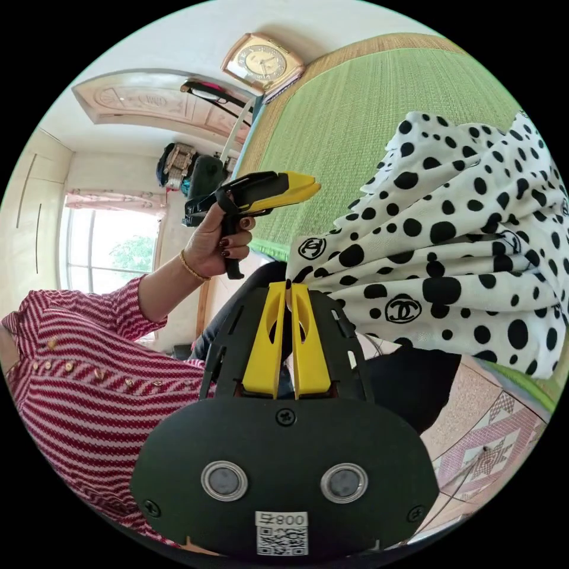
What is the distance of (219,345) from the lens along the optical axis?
0.07 m

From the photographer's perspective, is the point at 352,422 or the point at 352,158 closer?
the point at 352,422

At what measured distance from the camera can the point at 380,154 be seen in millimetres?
176

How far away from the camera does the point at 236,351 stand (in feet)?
0.23

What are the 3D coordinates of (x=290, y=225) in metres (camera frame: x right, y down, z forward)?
(0.009, -0.126, 0.318)

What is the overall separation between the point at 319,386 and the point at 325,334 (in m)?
0.03

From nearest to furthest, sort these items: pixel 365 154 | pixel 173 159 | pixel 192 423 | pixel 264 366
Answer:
pixel 192 423, pixel 264 366, pixel 365 154, pixel 173 159

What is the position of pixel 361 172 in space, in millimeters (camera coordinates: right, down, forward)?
(116, -177, 201)

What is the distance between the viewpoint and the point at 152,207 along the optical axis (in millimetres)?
1654

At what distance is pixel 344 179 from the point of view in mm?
227

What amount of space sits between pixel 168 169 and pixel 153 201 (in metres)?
0.74

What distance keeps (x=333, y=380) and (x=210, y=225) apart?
196mm

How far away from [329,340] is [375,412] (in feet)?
0.13

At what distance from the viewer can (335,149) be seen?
24.2 cm

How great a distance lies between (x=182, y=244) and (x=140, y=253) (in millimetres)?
766

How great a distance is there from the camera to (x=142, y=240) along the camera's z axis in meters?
1.94

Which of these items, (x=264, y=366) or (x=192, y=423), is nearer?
(x=192, y=423)

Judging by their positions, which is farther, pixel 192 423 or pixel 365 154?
pixel 365 154

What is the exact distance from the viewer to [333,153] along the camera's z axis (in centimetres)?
24.6

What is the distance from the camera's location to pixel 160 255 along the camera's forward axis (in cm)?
208.1

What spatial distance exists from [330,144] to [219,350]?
386 millimetres

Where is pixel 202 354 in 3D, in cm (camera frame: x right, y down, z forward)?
(-20.3, 16.0, 36.0)

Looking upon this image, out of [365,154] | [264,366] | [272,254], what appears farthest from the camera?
[272,254]
